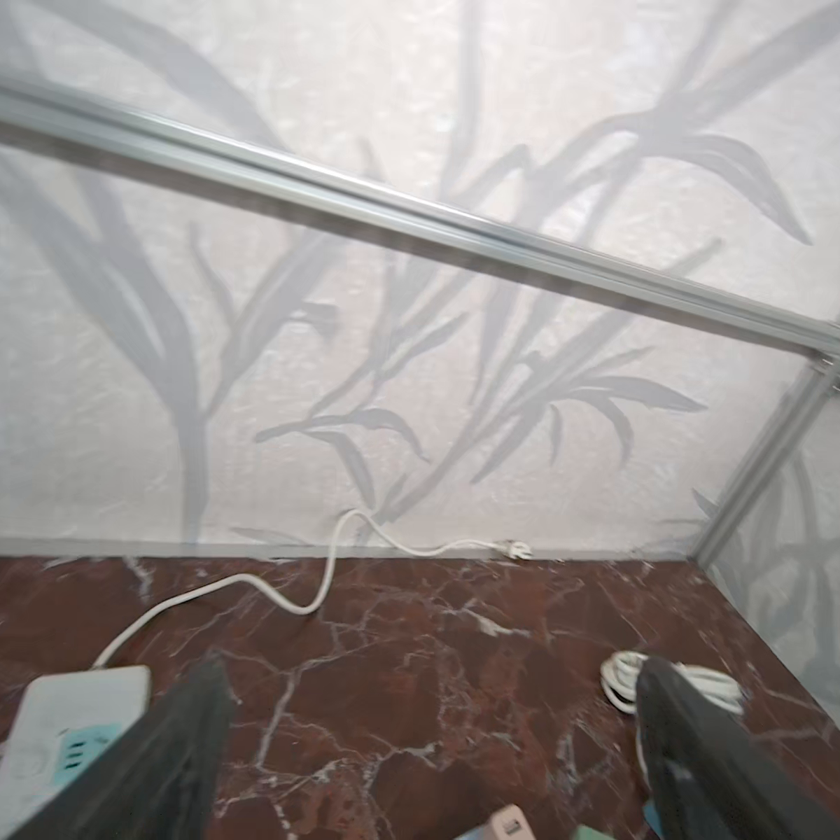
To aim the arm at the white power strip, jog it 26.0 cm to the left and 24.9 cm down.
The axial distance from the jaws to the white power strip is 16.3 cm.
